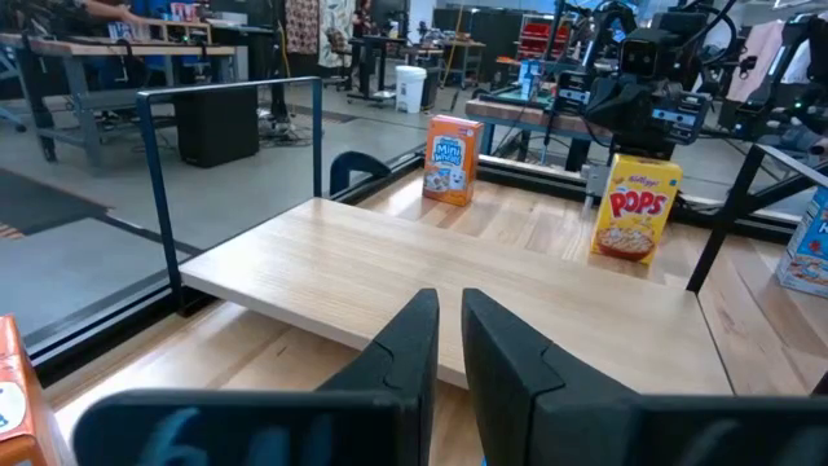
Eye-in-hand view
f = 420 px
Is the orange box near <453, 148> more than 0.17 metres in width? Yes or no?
No
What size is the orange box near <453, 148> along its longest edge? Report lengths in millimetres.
~125 millimetres
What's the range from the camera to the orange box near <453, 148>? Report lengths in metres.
~0.615 metres
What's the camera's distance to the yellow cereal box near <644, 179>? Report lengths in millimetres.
~485 millimetres
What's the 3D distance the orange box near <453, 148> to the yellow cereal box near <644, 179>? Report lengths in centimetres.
~25.7 centimetres
